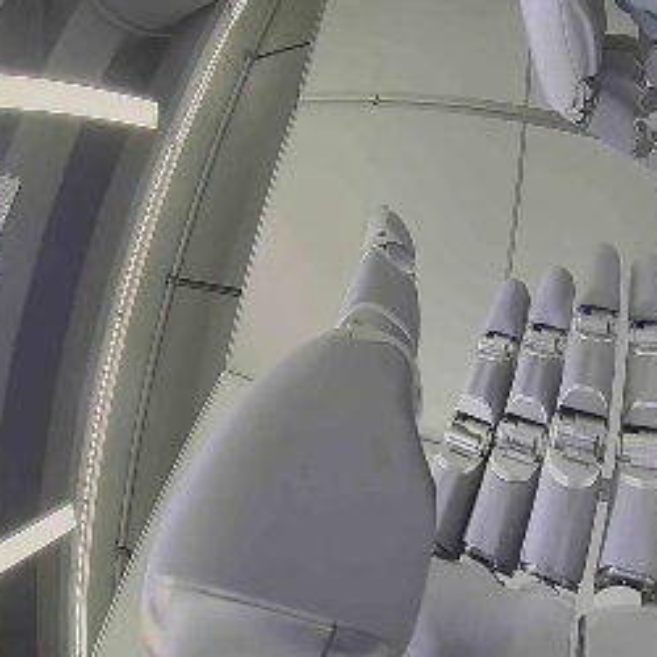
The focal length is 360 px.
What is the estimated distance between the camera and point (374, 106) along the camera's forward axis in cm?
118.5

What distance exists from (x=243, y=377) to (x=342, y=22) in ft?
3.904

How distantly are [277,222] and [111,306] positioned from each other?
95.5 cm

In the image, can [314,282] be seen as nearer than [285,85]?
Yes

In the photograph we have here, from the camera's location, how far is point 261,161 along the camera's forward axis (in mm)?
1975

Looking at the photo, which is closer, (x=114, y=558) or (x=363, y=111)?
(x=363, y=111)

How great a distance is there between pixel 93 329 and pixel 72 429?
16.93 inches

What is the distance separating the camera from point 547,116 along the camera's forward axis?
2.932ft

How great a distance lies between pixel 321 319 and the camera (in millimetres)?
1168

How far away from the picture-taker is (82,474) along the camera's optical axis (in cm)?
161.2

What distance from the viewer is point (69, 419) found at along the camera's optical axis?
5.384 feet

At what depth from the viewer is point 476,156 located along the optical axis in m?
0.994

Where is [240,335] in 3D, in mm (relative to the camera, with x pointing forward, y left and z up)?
(1326, 325, -18)

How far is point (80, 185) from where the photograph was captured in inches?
68.21

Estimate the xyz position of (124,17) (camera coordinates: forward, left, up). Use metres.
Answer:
(1.629, 1.204, 1.397)

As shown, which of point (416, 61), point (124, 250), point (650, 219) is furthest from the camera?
point (124, 250)

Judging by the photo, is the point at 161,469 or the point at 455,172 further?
the point at 161,469

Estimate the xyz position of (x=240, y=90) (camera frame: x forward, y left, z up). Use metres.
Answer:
(2.208, 0.614, 1.254)

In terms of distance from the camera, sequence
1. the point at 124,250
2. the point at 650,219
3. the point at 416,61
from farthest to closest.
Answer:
the point at 124,250, the point at 416,61, the point at 650,219

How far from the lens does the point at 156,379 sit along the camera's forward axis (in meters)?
2.167

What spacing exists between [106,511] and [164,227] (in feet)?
4.638

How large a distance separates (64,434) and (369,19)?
2138 millimetres

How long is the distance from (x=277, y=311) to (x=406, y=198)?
1.740 ft
